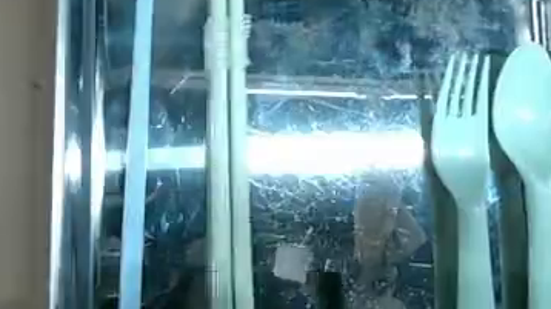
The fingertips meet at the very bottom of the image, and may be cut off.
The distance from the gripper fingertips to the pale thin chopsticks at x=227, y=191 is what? The gap is 54 millimetres.
